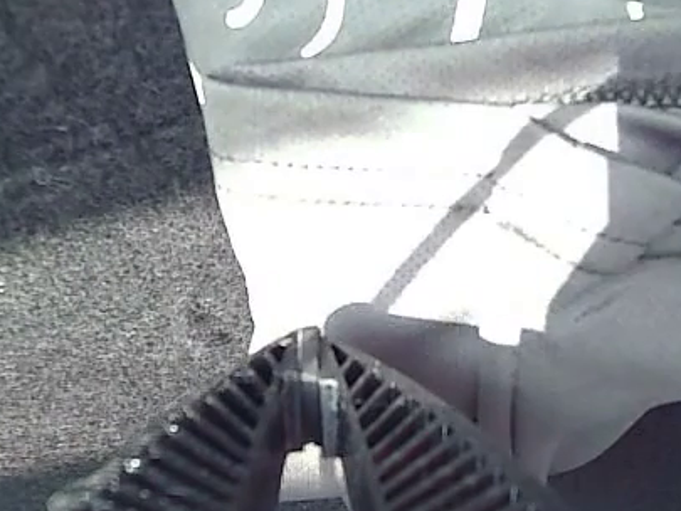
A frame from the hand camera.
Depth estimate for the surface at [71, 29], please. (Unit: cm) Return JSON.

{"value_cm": 15.4}

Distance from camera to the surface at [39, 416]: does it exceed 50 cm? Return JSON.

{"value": false}

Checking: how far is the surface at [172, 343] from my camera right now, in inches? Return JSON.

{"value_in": 7.7}

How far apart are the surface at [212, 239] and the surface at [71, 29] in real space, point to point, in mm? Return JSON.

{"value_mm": 53}

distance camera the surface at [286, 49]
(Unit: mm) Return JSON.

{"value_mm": 141}

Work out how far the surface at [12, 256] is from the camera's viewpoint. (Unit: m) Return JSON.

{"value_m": 0.183}

